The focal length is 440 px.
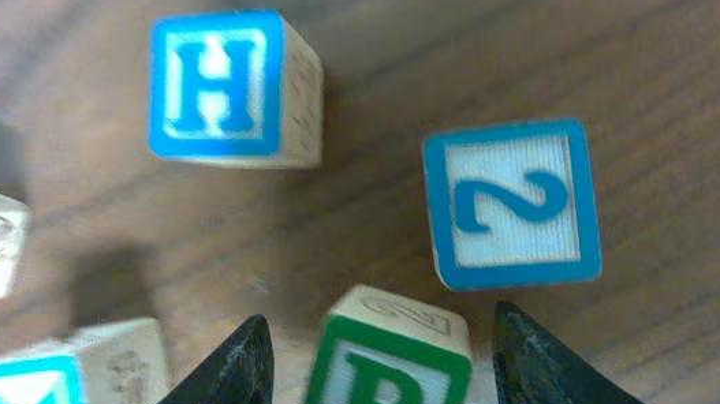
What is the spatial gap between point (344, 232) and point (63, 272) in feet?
0.29

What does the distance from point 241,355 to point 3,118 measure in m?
0.12

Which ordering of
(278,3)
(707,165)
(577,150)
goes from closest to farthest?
(577,150)
(707,165)
(278,3)

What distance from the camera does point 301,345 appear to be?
123 mm

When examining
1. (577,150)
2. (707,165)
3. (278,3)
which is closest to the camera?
(577,150)

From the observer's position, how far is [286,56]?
0.308 feet

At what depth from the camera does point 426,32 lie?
116 mm

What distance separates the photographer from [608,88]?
4.25 inches

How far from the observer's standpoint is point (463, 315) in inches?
4.51

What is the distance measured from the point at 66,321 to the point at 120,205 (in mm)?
40

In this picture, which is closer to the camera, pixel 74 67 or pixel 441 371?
pixel 441 371

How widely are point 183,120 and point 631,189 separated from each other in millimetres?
106

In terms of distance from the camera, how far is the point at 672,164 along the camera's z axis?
0.346ft

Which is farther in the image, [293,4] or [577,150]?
[293,4]

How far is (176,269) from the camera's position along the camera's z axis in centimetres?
13.0

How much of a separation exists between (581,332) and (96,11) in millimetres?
166

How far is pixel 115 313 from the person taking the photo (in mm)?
134

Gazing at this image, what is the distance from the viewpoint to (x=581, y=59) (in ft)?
0.36

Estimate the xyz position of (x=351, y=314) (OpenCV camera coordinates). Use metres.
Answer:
(-0.002, 0.023, 0.090)

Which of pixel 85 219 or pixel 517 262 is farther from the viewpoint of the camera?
pixel 85 219

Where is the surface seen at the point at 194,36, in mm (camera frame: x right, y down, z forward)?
(-36, -36, 95)

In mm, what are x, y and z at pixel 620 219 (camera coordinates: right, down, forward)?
(64, 4, 108)

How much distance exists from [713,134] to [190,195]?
0.14 m
